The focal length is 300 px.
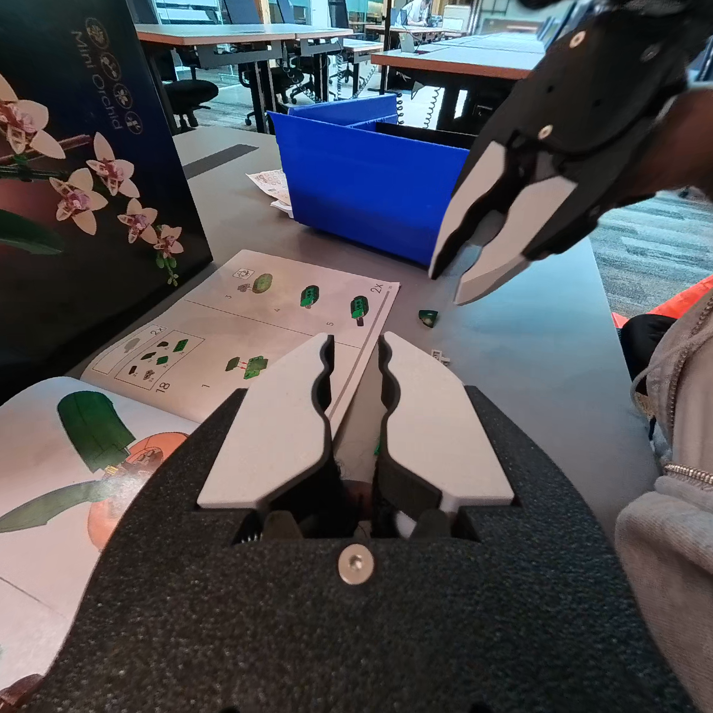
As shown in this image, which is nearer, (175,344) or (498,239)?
(498,239)

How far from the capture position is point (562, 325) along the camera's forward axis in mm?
262

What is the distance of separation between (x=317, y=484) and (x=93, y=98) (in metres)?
0.251

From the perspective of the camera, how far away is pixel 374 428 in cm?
18.7

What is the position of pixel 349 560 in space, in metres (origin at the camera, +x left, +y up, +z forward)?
(0.001, -0.035, 0.052)

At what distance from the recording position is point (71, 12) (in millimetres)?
154

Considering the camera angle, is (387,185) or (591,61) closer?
(591,61)

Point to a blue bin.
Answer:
(366,193)

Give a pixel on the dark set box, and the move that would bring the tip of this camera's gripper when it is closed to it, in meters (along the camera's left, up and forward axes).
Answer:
(77, 193), offset (0.167, 0.089, 0.035)

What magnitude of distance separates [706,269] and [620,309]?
34.09 inches

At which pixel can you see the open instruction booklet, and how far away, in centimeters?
(270, 328), 24.2 centimeters

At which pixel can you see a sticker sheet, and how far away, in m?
[270, 185], 0.433 m

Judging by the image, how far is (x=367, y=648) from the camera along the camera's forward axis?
0.135 ft

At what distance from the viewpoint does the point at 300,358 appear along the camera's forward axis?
10.9cm

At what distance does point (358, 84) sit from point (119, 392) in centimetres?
526.2

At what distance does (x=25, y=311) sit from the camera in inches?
6.84

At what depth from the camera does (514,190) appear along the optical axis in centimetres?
19.6

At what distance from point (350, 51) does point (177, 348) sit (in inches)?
179.21

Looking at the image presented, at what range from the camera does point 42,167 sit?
6.36 inches

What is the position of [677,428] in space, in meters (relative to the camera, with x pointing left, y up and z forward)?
(-0.164, -0.037, 0.153)

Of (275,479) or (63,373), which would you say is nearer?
(275,479)
